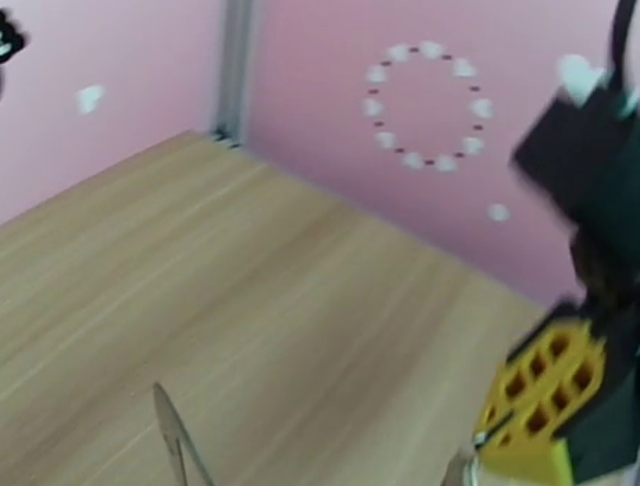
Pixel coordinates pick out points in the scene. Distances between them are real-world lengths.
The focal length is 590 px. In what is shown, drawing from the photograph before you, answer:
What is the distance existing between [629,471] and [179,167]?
64.4 centimetres

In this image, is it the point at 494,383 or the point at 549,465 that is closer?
the point at 549,465

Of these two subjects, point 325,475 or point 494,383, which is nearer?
point 494,383

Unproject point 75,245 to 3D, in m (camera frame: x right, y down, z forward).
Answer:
(-0.264, -0.001, 0.597)

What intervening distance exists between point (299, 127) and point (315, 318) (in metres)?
0.371

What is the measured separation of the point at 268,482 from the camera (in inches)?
16.24

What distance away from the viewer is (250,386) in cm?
48.5

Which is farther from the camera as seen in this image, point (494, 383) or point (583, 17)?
point (583, 17)

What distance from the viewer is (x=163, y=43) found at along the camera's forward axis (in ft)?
2.388

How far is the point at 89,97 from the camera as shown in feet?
2.165

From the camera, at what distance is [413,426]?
47.6cm

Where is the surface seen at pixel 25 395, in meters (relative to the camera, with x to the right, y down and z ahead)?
(-0.245, 0.124, 0.431)

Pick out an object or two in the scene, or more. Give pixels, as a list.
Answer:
- keyring (195,476)

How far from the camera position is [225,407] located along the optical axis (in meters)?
0.463

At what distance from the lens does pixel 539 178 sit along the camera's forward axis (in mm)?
166

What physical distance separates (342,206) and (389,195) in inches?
3.89

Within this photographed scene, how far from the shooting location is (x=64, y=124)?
643mm

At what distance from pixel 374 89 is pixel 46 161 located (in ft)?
1.393
